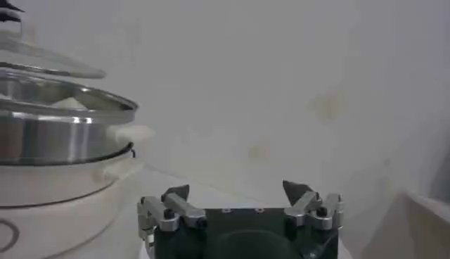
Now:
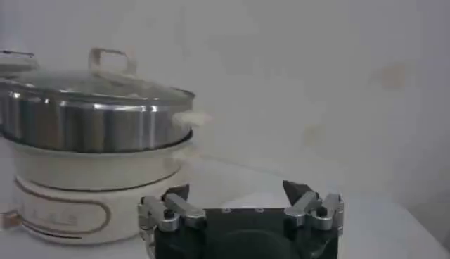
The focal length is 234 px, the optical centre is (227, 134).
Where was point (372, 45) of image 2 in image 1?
[313, 78]
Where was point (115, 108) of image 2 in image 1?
[40, 117]
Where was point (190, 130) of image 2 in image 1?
[128, 144]
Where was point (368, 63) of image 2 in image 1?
[309, 93]
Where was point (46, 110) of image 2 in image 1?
out of view
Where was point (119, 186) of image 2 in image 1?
[38, 202]
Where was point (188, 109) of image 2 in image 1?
[128, 122]
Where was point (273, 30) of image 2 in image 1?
[228, 51]
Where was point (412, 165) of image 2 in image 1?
[340, 187]
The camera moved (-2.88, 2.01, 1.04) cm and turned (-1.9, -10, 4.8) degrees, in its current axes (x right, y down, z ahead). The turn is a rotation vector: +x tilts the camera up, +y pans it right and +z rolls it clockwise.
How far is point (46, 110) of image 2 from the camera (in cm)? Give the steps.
In image 1: out of view, so can't triangulate
Depth ~ 27.3 cm
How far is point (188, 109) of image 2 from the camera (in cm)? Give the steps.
In image 1: (128, 122)
Lens distortion: small
With the camera's turn undone = (128, 122) rotated by (1.9, 10, -4.8) degrees = (172, 121)
Disparity in x = 172 - 188 = -16 px
Pixels from centre = 172 - 227 = -55 px
Depth = (focal length * move right - pixels from centre * move ahead) / disparity = (234 * (-2.88) - (-55) * 1.04) / (-16) = (-673.92 - (-57.2)) / (-16) = -616.72 / (-16) = 38.5 cm
